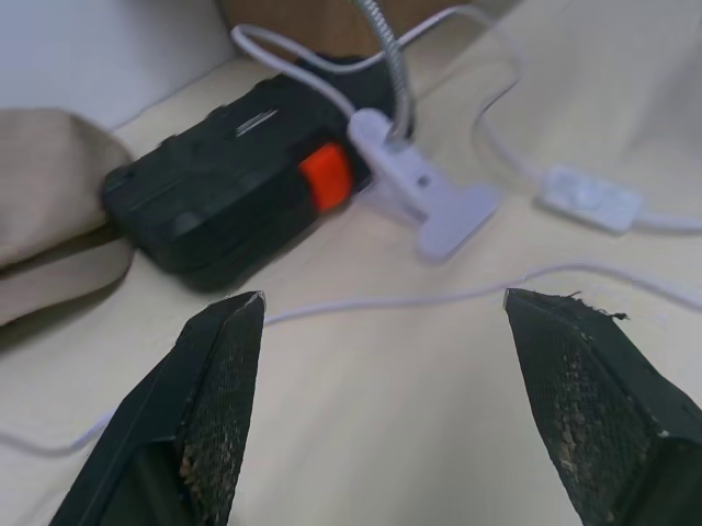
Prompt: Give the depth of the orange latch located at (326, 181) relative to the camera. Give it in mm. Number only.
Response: 319

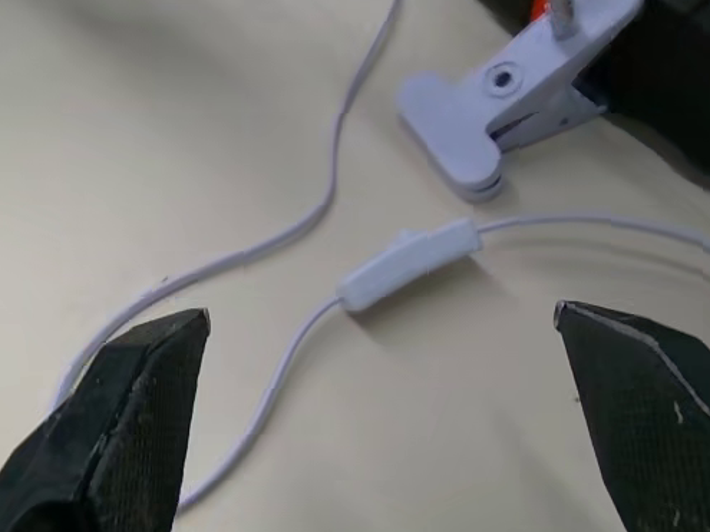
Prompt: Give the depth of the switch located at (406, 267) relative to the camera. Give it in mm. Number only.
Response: 208

